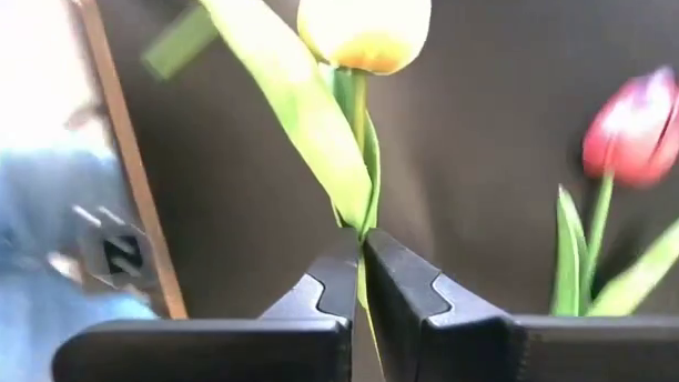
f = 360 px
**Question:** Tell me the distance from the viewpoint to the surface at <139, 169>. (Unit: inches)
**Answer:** 12.4 inches or so.

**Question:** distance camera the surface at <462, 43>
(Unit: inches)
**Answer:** Approximately 9.0 inches.

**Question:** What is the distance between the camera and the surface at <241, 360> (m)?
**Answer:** It's about 0.034 metres away.

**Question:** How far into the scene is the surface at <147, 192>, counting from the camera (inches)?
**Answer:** The camera is 12.1 inches from the surface at <147, 192>.

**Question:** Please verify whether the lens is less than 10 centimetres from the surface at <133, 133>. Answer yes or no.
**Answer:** No.

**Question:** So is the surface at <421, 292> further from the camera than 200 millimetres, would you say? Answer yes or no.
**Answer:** No.

